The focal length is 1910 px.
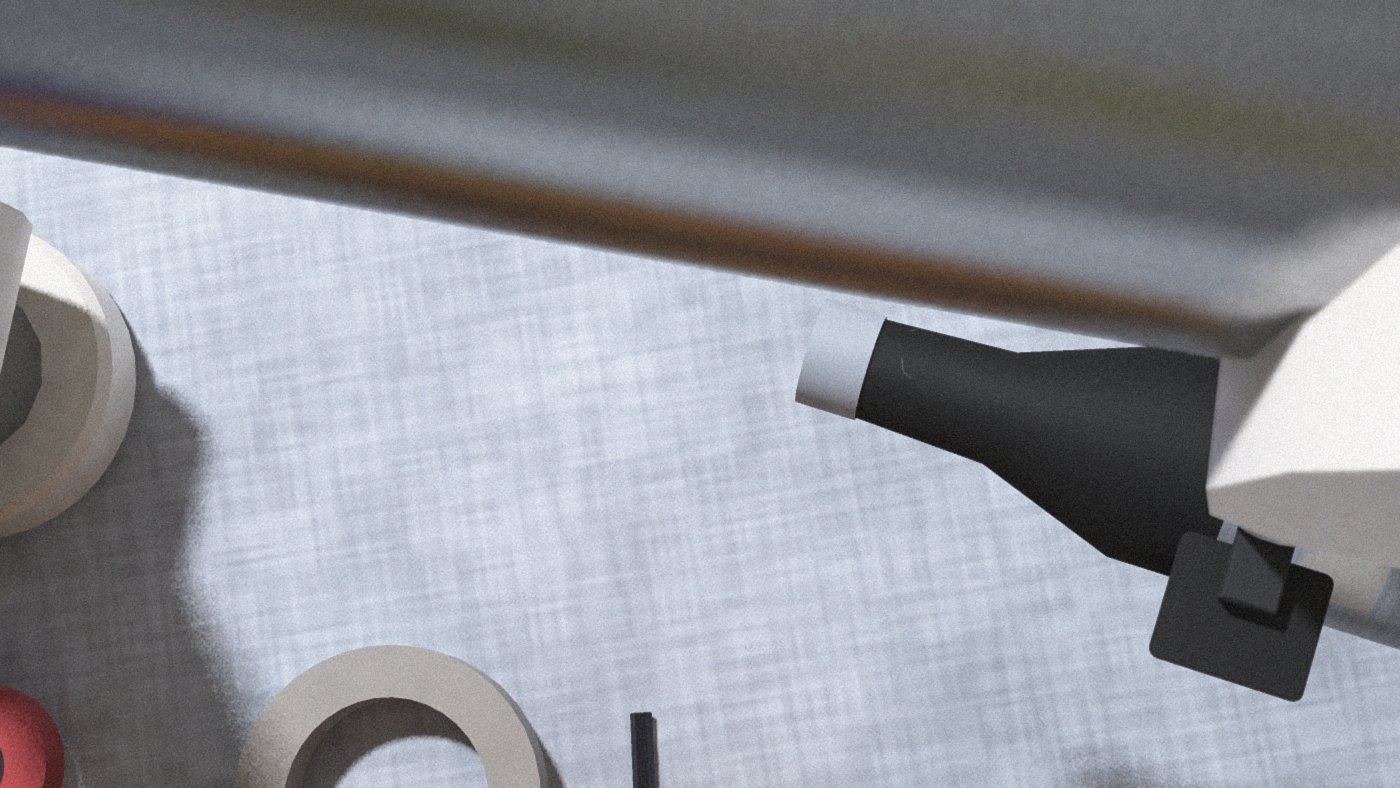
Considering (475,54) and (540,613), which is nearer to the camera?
(475,54)

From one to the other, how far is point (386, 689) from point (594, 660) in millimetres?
80

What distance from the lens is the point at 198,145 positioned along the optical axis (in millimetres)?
203

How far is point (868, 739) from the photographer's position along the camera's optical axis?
72.0 cm

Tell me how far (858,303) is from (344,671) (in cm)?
24.2

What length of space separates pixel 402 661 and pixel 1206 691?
30.2 cm

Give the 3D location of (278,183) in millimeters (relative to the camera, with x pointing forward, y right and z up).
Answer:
(209, -46, 23)

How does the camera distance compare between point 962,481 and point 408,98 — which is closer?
point 408,98

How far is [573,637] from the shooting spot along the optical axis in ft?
2.401

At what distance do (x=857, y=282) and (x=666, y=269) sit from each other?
54.5 cm

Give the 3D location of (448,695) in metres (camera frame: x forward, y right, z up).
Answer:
(0.706, -0.093, -0.112)

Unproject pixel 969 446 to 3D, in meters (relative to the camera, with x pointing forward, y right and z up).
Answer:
(0.512, 0.072, -0.014)

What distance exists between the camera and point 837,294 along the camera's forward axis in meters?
0.751

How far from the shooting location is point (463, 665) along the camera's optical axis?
70.8cm

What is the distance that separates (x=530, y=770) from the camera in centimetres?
70.0

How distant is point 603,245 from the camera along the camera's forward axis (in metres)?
0.212

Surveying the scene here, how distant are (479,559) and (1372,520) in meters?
0.540

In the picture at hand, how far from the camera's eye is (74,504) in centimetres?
75.0

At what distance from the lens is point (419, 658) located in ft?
2.326
